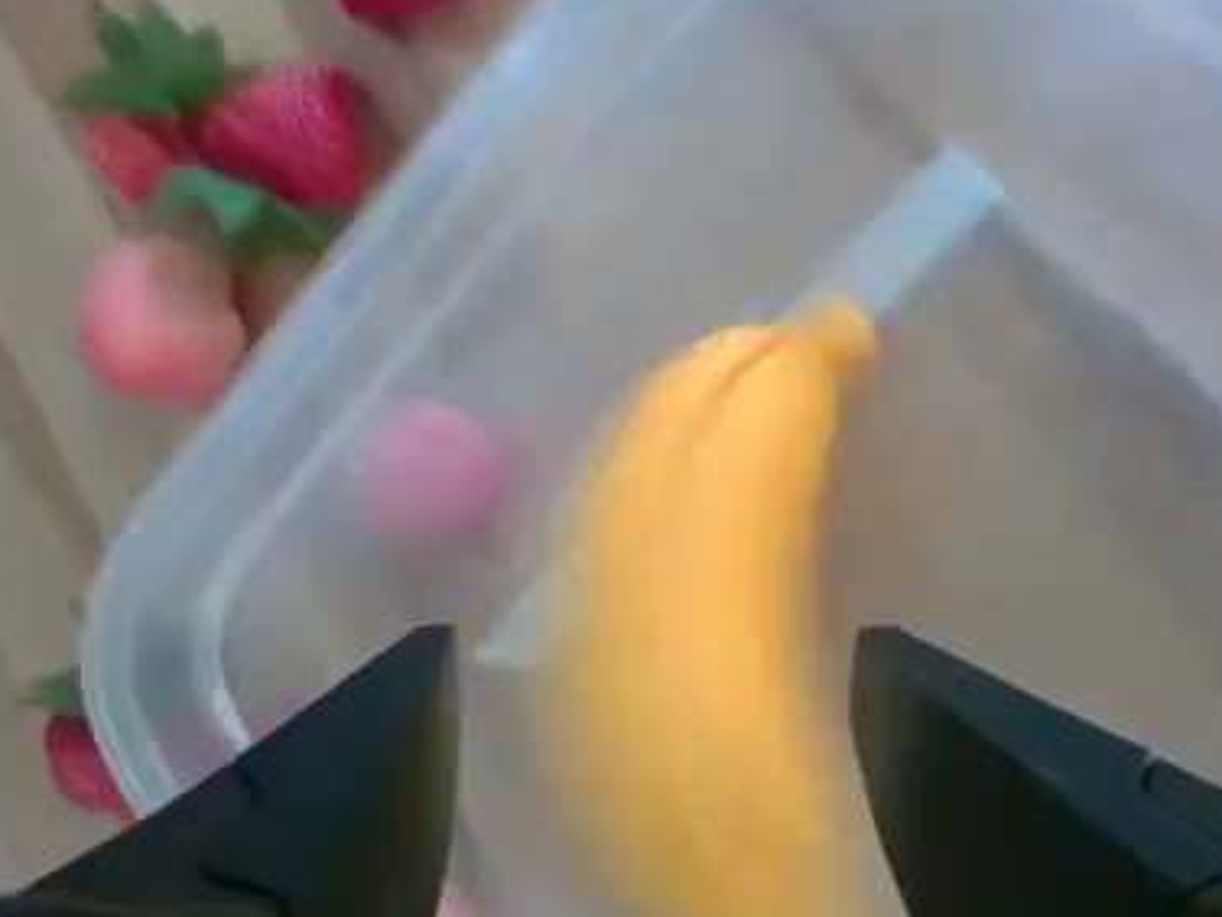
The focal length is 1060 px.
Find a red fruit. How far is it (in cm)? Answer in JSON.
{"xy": [281, 131], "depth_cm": 18.8}
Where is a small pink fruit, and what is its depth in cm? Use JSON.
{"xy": [167, 336], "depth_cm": 20.2}
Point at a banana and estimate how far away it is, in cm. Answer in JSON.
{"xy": [693, 736], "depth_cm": 14.7}
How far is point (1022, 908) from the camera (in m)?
0.076
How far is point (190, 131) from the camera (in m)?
0.195
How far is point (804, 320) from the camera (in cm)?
17.4
